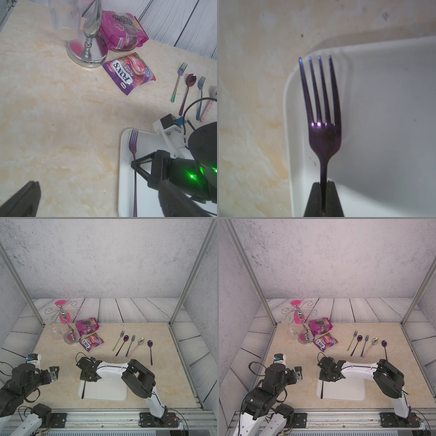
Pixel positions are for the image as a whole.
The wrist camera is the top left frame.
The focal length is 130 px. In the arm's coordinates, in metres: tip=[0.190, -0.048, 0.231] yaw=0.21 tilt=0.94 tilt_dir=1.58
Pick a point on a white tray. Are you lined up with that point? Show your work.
White tray: at (121, 169)
Where the gripper would land if lowered vertically: (69, 176)
Error right in the image ~ 0.128 m
Error up in the image ~ 0.015 m
Image right, in the arm's axes = (cos(yaw), sin(yaw)) = (cos(0.21), sin(0.21)) = (0.978, 0.208)
Image up, in the arm's axes = (-sin(yaw), cos(yaw)) = (-0.208, 0.978)
Move = error right * image right + error up * image up = 0.128 * (0.978, 0.208) + 0.015 * (-0.208, 0.978) = (0.122, 0.041) m
Goal = tip + move = (0.190, -0.048) + (0.122, 0.041) = (0.312, -0.007) m
Distance to move = sqrt(0.122**2 + 0.041**2) = 0.129 m
Lined up (within 0.02 m)? 0.129 >= 0.02, so no
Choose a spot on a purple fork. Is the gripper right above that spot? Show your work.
Purple fork: at (133, 143)
Where the gripper would land if lowered vertically: (69, 176)
Error right in the image ~ 0.163 m
Error up in the image ~ 0.074 m
Image right, in the arm's axes = (cos(yaw), sin(yaw)) = (cos(0.21), sin(0.21)) = (0.978, 0.208)
Image up, in the arm's axes = (-sin(yaw), cos(yaw)) = (-0.208, 0.978)
Move = error right * image right + error up * image up = 0.163 * (0.978, 0.208) + 0.074 * (-0.208, 0.978) = (0.144, 0.106) m
Goal = tip + move = (0.190, -0.048) + (0.144, 0.106) = (0.334, 0.058) m
Distance to move = sqrt(0.144**2 + 0.106**2) = 0.179 m
Lined up (within 0.02 m)? 0.179 >= 0.02, so no
